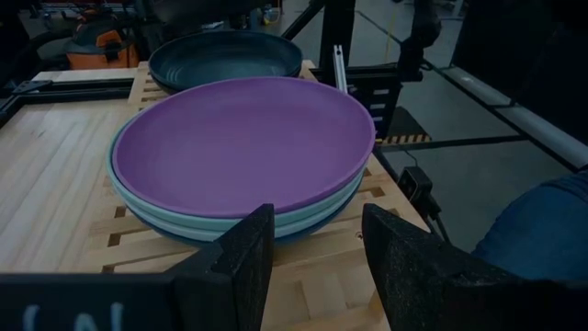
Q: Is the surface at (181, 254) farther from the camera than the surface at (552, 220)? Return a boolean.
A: false
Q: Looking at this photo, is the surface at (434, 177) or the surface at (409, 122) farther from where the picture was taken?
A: the surface at (409, 122)
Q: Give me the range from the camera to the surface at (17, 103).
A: 659 mm
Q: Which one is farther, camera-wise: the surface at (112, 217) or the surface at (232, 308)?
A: the surface at (112, 217)
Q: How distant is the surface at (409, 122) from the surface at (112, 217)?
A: 2086 mm
